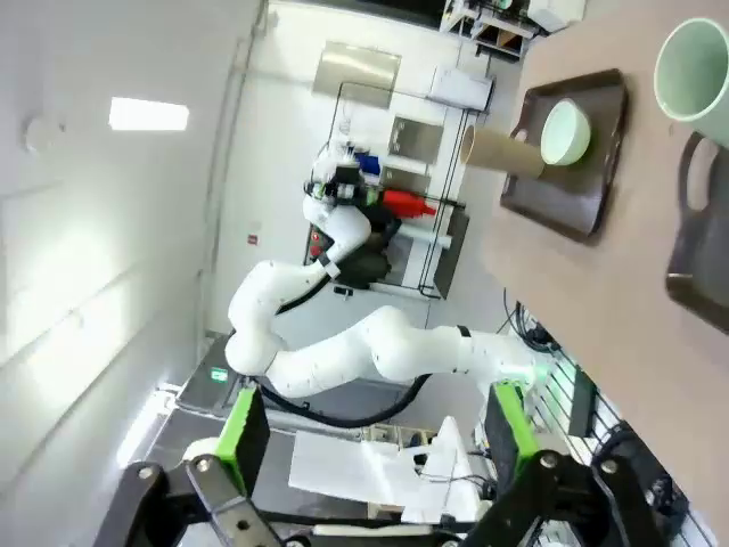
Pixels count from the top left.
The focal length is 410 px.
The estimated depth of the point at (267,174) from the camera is 410.1 cm.
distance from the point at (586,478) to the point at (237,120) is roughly 442.7 cm
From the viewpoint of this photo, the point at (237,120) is 390.9 cm away.
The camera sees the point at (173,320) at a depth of 352.3 cm.
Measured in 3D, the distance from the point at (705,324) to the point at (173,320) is 387.1 cm.
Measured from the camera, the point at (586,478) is 8.9 cm away.
